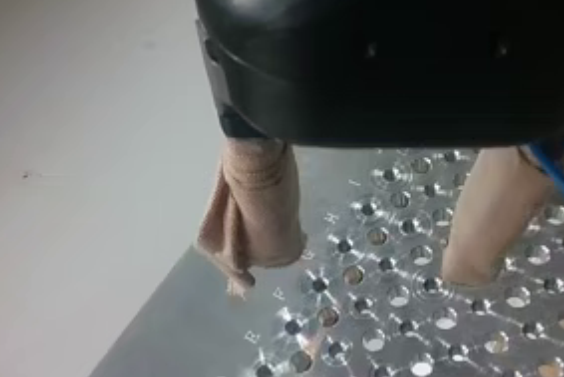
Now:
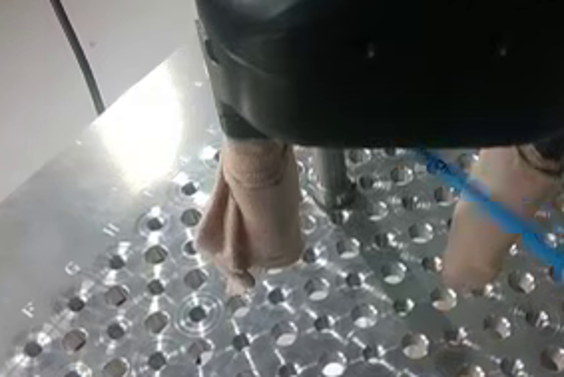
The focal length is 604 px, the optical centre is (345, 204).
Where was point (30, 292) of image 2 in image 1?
[275, 278]
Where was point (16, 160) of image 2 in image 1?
[98, 166]
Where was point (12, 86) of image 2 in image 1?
[83, 95]
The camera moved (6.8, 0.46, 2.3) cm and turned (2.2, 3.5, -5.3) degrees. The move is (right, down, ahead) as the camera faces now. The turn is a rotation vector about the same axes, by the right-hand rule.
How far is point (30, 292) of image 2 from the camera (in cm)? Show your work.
In image 1: (275, 278)
Lens distortion: small
Corrected for the turn = (275, 278) rotated by (-2.2, -3.5, 5.3) degrees = (229, 294)
Disparity in x = 229 − 30 = 199 px
Pixels from centre = 229 − 345 = -116 px
Depth = (focal length × move right − pixels from centre × move ahead) ÷ disparity = (604 × 6.8 − (-116) × 2.3) ÷ 199 = (4107.2 − (-266.8)) ÷ 199 = 4374 ÷ 199 = 22.0 cm
